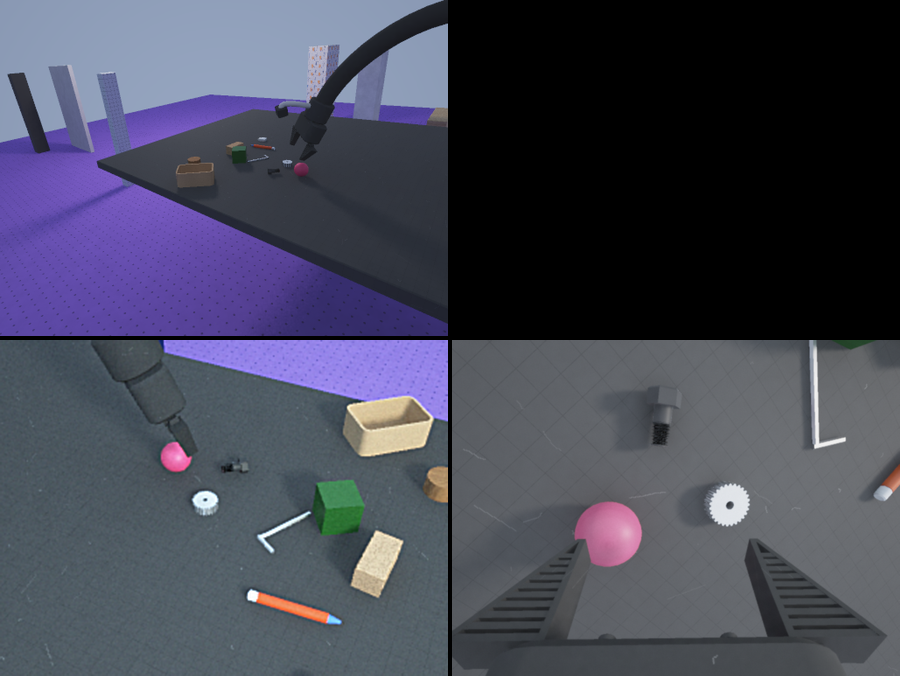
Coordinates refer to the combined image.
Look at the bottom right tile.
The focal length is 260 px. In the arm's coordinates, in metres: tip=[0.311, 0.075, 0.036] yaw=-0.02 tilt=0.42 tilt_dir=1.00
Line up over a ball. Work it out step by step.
Ball: at (609, 533)
Going straight down, the gripper lands at: (648, 514)
Offset right in the image ~ -0.027 m
Offset up in the image ~ 0.002 m
Image right, in the arm's axes = (cos(yaw), sin(yaw)) = (cos(-0.02), sin(-0.02)) = (1.000, -0.020)
Image up, in the arm's axes = (-sin(yaw), cos(yaw)) = (0.020, 1.000)
Move = offset right * image right + offset up * image up = -0.027 * (1.000, -0.020) + 0.002 * (0.020, 1.000) = (-0.027, 0.003) m
Target = tip + move = (0.311, 0.075) + (-0.027, 0.003) = (0.284, 0.078) m
Distance to move = sqrt((-0.027)**2 + 0.003**2) = 0.027 m
Lined up before moving (within 0.02 m)? 0.027 >= 0.02, so no
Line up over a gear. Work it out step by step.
Gear: at (720, 500)
Going straight down, the gripper lands at: (648, 514)
Offset right in the image ~ 0.050 m
Offset up in the image ~ 0.012 m
Image right, in the arm's axes = (cos(yaw), sin(yaw)) = (cos(-0.02), sin(-0.02)) = (1.000, -0.020)
Image up, in the arm's axes = (-sin(yaw), cos(yaw)) = (0.020, 1.000)
Move = offset right * image right + offset up * image up = 0.050 * (1.000, -0.020) + 0.012 * (0.020, 1.000) = (0.050, 0.011) m
Target = tip + move = (0.311, 0.075) + (0.050, 0.011) = (0.361, 0.086) m
Distance to move = sqrt(0.050**2 + 0.011**2) = 0.051 m
Lined up before moving (within 0.02 m)? 0.051 >= 0.02, so no
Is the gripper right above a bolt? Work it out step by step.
Bolt: at (663, 411)
Going straight down, the gripper lands at: (648, 514)
Offset right in the image ~ 0.008 m
Offset up in the image ~ 0.069 m
Image right, in the arm's axes = (cos(yaw), sin(yaw)) = (cos(-0.02), sin(-0.02)) = (1.000, -0.020)
Image up, in the arm's axes = (-sin(yaw), cos(yaw)) = (0.020, 1.000)
Move = offset right * image right + offset up * image up = 0.008 * (1.000, -0.020) + 0.069 * (0.020, 1.000) = (0.009, 0.069) m
Target = tip + move = (0.311, 0.075) + (0.009, 0.069) = (0.320, 0.144) m
Distance to move = sqrt(0.009**2 + 0.069**2) = 0.070 m
Lined up (within 0.02 m)? 0.070 >= 0.02, so no
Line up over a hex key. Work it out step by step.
Hex key: at (815, 402)
Going straight down, the gripper lands at: (648, 514)
Offset right in the image ~ 0.125 m
Offset up in the image ~ 0.081 m
Image right, in the arm's axes = (cos(yaw), sin(yaw)) = (cos(-0.02), sin(-0.02)) = (1.000, -0.020)
Image up, in the arm's axes = (-sin(yaw), cos(yaw)) = (0.020, 1.000)
Move = offset right * image right + offset up * image up = 0.125 * (1.000, -0.020) + 0.081 * (0.020, 1.000) = (0.127, 0.079) m
Target = tip + move = (0.311, 0.075) + (0.127, 0.079) = (0.438, 0.154) m
Distance to move = sqrt(0.127**2 + 0.079**2) = 0.150 m
Lined up before moving (within 0.02 m)? 0.150 >= 0.02, so no
